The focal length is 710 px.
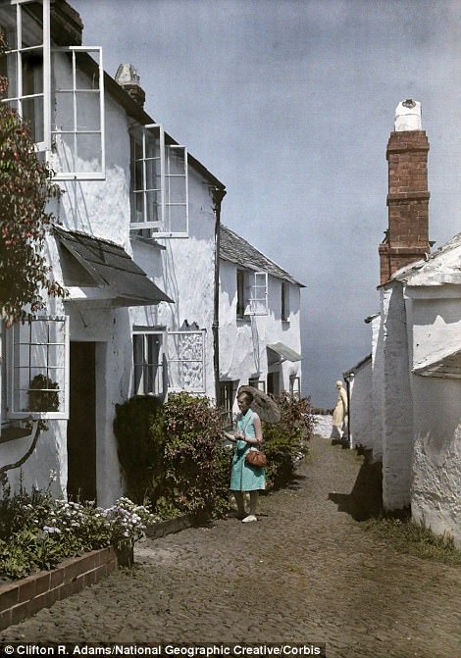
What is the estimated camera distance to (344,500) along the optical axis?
1214 cm

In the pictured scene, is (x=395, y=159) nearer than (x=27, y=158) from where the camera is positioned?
No

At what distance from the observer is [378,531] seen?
30.7 feet

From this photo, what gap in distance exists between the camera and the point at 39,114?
755 cm

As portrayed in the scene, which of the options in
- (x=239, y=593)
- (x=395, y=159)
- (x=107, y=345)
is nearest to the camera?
(x=239, y=593)

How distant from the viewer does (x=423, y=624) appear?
19.5 ft

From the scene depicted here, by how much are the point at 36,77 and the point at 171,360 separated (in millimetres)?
4797

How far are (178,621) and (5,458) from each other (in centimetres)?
226

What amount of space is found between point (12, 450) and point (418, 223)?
7.58 m

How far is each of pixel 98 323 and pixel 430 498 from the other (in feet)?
14.8

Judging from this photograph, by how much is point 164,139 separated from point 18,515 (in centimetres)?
592

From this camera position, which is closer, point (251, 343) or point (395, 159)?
point (395, 159)

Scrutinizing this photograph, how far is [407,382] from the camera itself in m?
10.7

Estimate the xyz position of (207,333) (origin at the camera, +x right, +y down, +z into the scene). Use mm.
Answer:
(-434, 92, 13406)

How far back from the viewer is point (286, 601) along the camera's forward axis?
6488mm

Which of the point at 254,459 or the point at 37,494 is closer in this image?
the point at 37,494

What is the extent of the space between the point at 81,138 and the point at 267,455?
6868mm

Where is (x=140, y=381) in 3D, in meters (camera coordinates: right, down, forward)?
(-1.27, 0.75, 10.11)

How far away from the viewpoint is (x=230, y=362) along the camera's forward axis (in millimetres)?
17078

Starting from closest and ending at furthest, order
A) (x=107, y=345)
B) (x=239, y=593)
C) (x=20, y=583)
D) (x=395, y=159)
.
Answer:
1. (x=20, y=583)
2. (x=239, y=593)
3. (x=107, y=345)
4. (x=395, y=159)

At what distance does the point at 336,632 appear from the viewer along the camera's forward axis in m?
5.71

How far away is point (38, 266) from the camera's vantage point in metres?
6.12

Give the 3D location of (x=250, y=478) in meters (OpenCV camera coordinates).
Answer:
(0.28, 2.05, 9.77)
